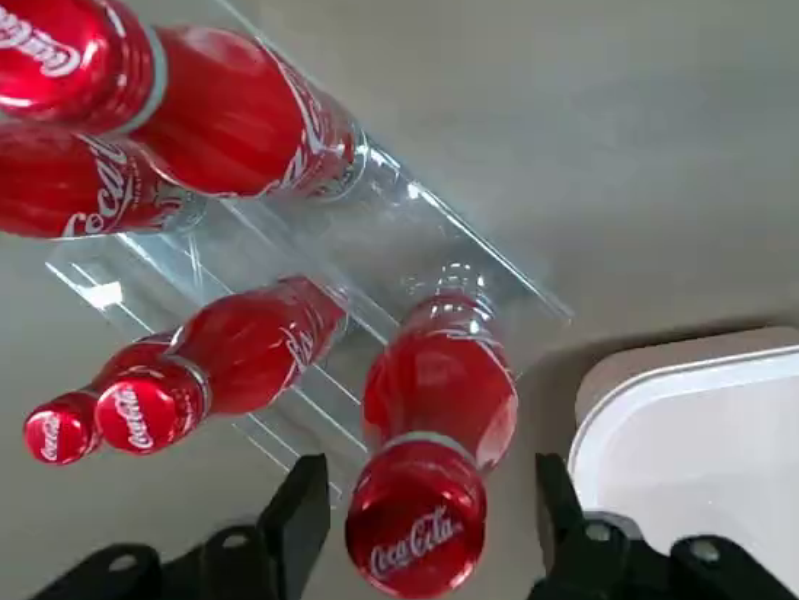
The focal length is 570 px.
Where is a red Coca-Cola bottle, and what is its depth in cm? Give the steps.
Pixel: (440, 392)
Opposite edges: (368, 437), (502, 455)
Size in the image = sqrt((502 - 368)**2 + (455 - 437)**2) = 135 px
Physical size ~ 3.6 cm
Distance from the camera = focal length * physical size / size in the image = 570 * 3.6 / 135 = 15.2 cm
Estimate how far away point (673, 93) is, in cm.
41.7
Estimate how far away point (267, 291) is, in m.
0.27
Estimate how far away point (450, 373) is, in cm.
16.1
